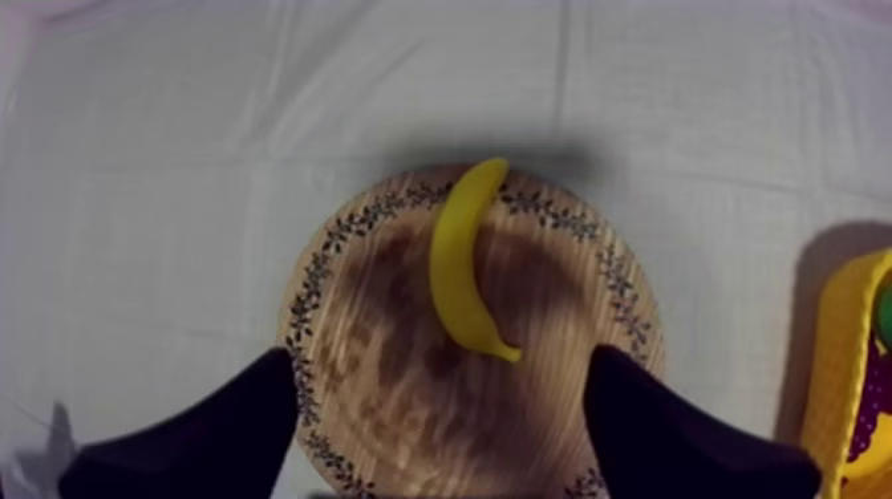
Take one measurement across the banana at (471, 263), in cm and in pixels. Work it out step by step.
True size ≈ 12.9 cm
Opposite edges: (465, 173), (477, 351)
Size in pixels = √((477 − 465)² + (351 − 173)²) = 178 px
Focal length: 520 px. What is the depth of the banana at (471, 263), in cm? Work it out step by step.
Depth = focal length × true size / size in pixels = 520 × 12.9 / 178 = 37.7 cm
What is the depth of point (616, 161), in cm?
38.5
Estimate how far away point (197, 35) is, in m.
0.456
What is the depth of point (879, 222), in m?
0.344
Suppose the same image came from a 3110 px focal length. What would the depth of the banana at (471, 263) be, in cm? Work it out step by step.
Depth = focal length × true size / size in pixels = 3110 × 12.9 / 178 = 225.4 cm
